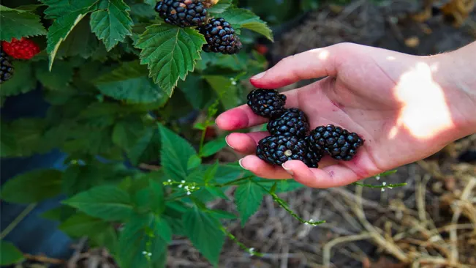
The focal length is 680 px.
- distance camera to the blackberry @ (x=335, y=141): 374 mm
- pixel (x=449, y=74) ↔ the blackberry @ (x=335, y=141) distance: 81 mm
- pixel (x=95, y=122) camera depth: 433 mm
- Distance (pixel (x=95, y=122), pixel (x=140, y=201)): 59 mm
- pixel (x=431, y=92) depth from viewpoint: 392 mm
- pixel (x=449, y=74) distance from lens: 393 mm
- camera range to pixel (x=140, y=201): 419 mm
